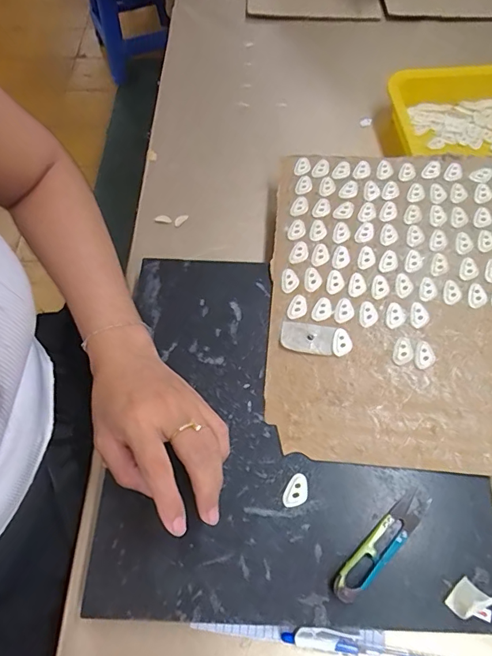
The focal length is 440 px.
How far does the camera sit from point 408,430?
36.0cm

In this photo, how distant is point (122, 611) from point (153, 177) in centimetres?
43.5

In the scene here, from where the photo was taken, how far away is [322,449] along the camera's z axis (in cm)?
35.6

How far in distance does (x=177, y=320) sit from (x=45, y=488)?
174mm

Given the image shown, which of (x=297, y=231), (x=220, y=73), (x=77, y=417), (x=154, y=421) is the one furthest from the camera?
(x=220, y=73)

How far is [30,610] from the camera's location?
13.78 inches

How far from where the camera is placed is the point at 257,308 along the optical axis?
417 mm

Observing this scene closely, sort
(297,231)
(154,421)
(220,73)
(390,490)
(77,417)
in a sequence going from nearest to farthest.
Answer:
1. (154,421)
2. (390,490)
3. (77,417)
4. (297,231)
5. (220,73)

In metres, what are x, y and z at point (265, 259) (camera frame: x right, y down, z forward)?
(0.020, -0.070, 0.453)

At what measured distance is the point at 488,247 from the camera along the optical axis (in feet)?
1.403

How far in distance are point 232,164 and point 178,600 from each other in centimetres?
45.8

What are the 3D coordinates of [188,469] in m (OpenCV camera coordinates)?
(-0.038, 0.093, 0.292)

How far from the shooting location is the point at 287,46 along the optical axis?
2.166 feet

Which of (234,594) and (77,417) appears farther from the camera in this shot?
(77,417)

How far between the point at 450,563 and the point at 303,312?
225 millimetres

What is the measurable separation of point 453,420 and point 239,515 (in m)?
0.189

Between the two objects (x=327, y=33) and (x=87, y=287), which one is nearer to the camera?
(x=87, y=287)

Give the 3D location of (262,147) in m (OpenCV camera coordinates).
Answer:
(0.020, -0.225, 0.552)

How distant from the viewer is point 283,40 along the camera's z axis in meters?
0.658

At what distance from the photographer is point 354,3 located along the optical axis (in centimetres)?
65.7

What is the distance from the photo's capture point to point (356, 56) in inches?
25.86

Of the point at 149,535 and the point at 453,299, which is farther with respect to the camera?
the point at 453,299

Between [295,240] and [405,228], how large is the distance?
109 mm
